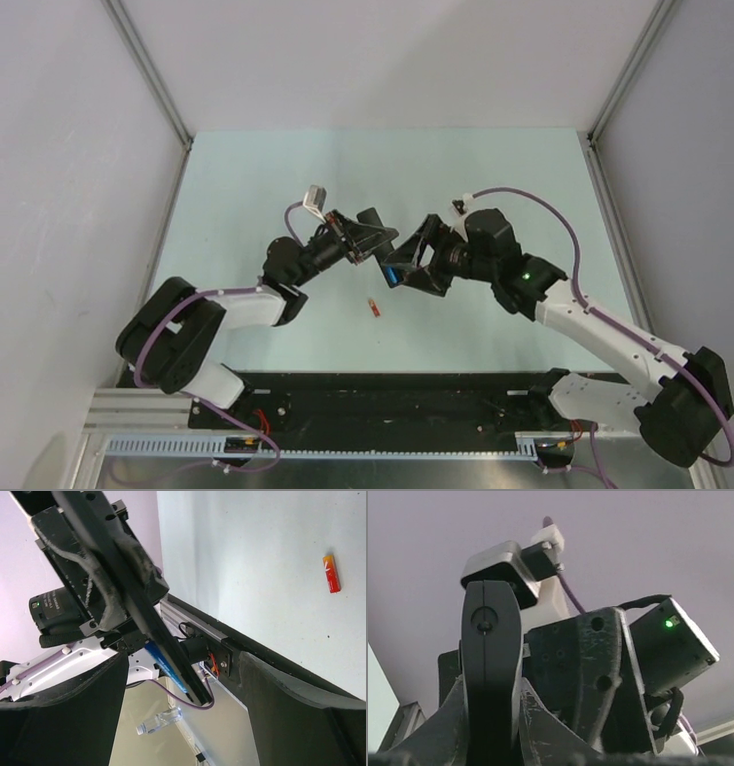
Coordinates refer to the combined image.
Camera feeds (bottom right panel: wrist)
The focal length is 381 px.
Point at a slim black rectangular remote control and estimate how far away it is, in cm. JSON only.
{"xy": [492, 670], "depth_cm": 8.3}
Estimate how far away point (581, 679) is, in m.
0.202
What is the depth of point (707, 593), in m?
0.756
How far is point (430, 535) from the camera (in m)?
0.706
